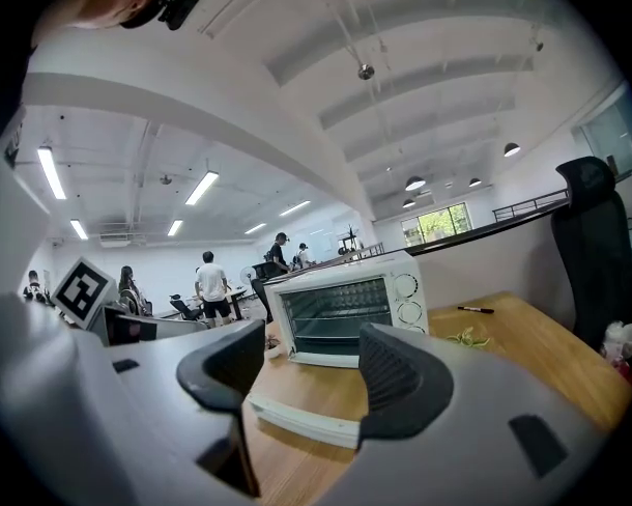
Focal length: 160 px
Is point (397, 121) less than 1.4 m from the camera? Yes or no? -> No
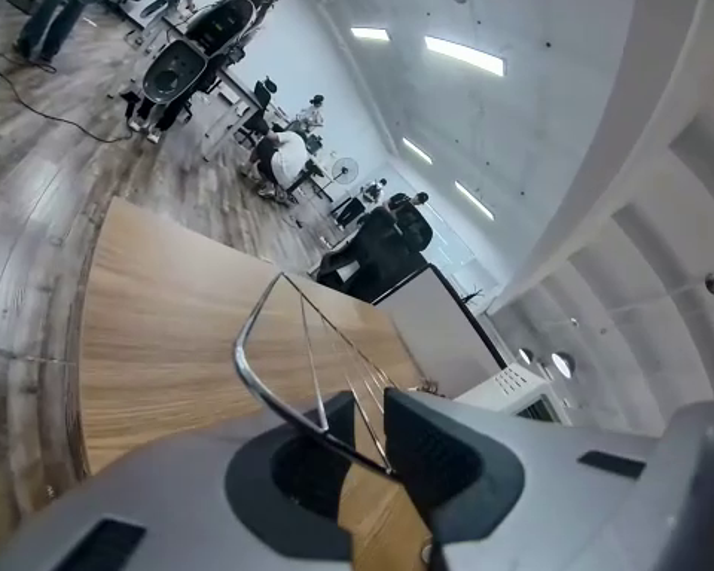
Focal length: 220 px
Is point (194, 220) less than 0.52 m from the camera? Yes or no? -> No
